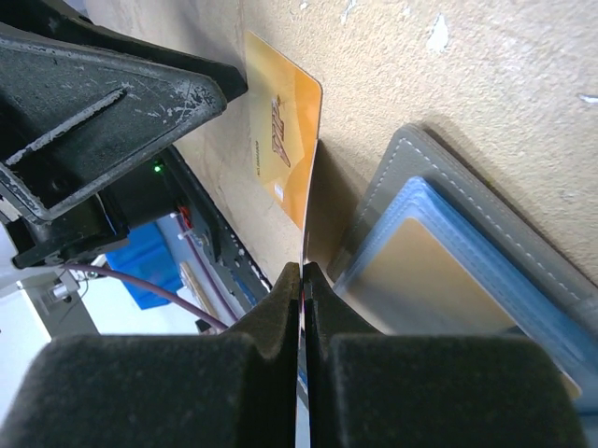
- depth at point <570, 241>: 3.1 inches.
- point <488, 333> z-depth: 3.6 inches.
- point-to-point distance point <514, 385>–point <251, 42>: 6.2 inches.
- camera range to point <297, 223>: 7.7 inches.
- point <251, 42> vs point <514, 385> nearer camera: Point <514, 385>.
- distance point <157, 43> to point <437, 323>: 10.6 inches.
